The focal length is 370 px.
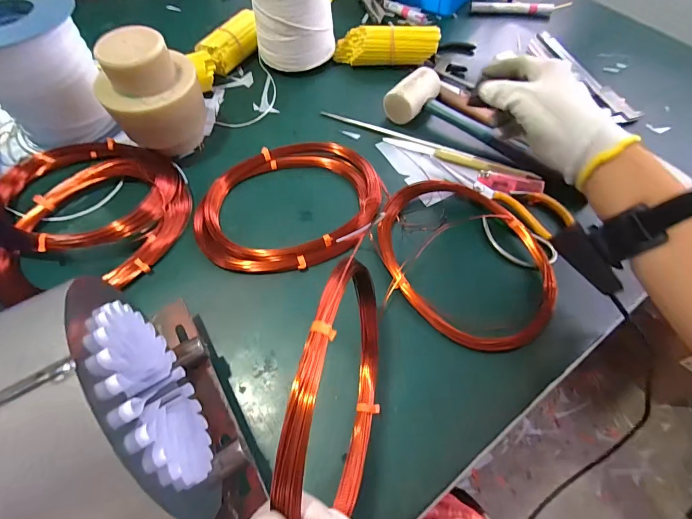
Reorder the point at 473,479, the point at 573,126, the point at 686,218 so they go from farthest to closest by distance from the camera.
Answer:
the point at 473,479, the point at 573,126, the point at 686,218

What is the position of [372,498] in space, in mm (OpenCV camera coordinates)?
(21, 191, 294)

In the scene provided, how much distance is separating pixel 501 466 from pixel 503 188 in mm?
864

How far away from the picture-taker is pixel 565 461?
38.61 inches

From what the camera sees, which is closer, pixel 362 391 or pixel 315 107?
pixel 362 391

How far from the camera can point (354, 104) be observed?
21.13 inches

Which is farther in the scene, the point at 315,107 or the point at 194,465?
the point at 315,107

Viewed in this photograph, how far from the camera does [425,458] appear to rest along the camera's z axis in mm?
313

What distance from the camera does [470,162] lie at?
467mm

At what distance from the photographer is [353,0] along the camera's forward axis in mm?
709

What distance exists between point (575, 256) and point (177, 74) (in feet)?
1.56

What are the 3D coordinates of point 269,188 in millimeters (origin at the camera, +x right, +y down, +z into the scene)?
(-96, -89, 461)

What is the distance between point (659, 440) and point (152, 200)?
1.37 meters

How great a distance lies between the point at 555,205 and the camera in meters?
0.43

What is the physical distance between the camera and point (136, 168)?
432mm

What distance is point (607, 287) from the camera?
1.075 feet

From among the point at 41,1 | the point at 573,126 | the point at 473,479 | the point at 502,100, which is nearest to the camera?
the point at 573,126

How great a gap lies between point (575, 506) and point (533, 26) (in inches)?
43.51

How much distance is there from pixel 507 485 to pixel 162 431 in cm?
105.6

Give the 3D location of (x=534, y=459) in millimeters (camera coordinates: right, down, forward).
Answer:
(507, 538, 987)

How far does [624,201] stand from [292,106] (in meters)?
0.43

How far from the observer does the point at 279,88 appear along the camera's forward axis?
1.826 feet

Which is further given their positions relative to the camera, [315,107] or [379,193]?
[315,107]
